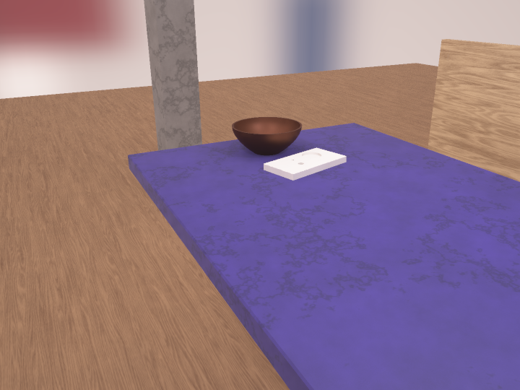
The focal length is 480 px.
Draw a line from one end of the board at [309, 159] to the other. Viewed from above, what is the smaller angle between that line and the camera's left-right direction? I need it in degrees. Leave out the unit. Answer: 42
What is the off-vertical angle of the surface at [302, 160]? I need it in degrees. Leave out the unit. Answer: 88
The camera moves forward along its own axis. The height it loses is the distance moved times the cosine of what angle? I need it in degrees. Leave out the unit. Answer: 68
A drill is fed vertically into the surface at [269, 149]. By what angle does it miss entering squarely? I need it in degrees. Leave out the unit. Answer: 44
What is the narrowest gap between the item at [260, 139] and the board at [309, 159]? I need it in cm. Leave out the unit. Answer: 2.4
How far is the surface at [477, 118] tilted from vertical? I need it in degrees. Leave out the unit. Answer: 0
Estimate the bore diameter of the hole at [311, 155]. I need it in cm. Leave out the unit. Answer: 3.5
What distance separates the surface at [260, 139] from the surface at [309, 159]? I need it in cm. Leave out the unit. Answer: 9.3
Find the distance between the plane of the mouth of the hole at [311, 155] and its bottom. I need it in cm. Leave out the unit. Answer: 0.4
